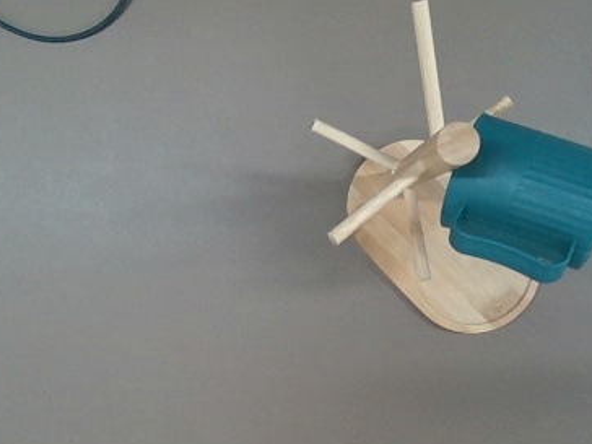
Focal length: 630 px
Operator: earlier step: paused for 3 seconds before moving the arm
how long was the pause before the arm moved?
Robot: the pause was 3 seconds.
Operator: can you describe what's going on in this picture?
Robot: a light wooden rack with several pegs stands on a plain grey surface, seen from above. a teal mug is at its right side, partly cut off by the edge of the photo. a dark blue curved line, maybe a cable or a rim, shows in the top left corner.
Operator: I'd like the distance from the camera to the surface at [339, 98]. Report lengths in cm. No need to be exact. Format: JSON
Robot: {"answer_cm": 65}
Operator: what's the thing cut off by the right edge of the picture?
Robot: it's a teal mug with a handle.
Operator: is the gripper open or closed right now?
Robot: can't tell, no gripper in view
